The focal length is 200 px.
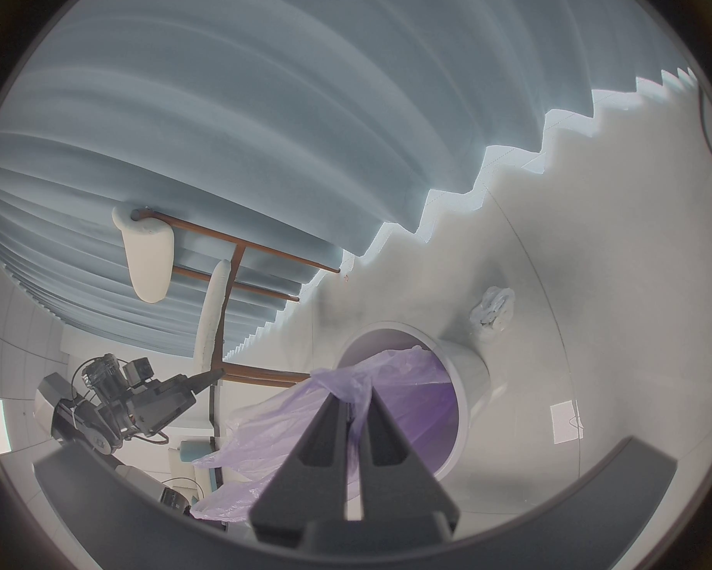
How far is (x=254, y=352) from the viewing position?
1376 millimetres

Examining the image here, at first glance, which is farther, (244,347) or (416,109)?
(244,347)

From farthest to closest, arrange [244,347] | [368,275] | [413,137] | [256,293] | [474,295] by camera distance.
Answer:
[244,347] → [256,293] → [368,275] → [474,295] → [413,137]

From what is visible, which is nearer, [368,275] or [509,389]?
[509,389]

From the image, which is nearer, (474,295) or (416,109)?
(416,109)

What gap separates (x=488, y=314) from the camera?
0.300m

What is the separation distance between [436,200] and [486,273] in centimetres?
26.6

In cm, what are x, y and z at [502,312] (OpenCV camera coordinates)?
(24.5, 4.6, 28.9)

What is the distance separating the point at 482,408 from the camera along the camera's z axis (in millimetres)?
320

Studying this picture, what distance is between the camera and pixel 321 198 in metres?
0.519

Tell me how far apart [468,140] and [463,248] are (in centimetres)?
24.9

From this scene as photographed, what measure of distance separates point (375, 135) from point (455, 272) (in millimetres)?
361

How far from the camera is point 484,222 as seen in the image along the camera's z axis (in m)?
0.413

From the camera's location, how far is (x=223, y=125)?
29.8 cm

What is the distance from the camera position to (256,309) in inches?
40.50

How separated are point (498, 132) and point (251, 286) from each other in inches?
40.31

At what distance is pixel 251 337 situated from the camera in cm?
143.4

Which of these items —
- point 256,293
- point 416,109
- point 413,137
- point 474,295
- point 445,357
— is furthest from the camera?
point 256,293

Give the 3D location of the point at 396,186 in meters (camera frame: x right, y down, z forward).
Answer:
(0.095, -0.234, 0.446)

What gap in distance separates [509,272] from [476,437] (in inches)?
13.63

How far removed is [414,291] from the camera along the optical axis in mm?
525

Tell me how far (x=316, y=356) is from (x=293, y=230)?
0.493 metres

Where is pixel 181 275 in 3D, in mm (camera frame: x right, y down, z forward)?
(-733, -42, 681)
